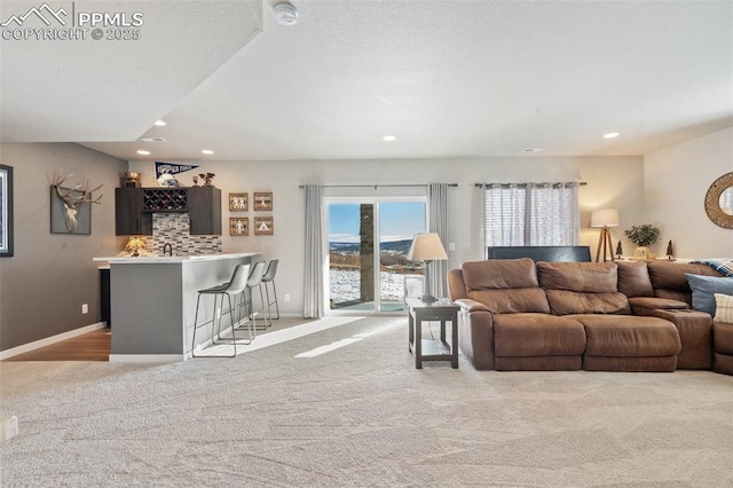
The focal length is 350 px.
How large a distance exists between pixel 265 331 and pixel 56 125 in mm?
3143

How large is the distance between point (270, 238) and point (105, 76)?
353cm

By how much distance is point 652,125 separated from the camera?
165 inches

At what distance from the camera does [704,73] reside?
9.60 feet

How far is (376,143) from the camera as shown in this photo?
4848mm

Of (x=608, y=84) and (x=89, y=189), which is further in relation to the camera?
(x=89, y=189)

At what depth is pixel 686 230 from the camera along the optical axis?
4.88m

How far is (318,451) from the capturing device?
78.9 inches

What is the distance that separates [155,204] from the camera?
18.2 feet

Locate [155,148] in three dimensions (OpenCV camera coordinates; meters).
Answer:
(-3.02, -1.37, 5.01)

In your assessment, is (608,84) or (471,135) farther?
(471,135)

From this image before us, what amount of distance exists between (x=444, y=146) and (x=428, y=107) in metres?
1.56

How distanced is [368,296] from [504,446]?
12.8 ft

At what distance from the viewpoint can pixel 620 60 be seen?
2684mm

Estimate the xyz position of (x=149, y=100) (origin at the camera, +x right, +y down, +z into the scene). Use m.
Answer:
(-1.77, -1.17, 2.86)

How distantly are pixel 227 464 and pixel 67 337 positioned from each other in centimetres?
403

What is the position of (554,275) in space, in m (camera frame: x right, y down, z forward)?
(2.11, 0.35, 3.91)

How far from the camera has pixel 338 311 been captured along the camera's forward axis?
5812mm

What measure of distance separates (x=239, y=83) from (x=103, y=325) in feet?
14.2

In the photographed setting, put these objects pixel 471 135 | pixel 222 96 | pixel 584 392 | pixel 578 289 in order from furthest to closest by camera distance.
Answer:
pixel 471 135 → pixel 578 289 → pixel 222 96 → pixel 584 392

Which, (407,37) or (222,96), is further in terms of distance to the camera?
(222,96)

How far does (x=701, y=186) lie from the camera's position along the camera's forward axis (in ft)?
15.1

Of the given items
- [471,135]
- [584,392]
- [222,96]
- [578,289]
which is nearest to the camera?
[584,392]
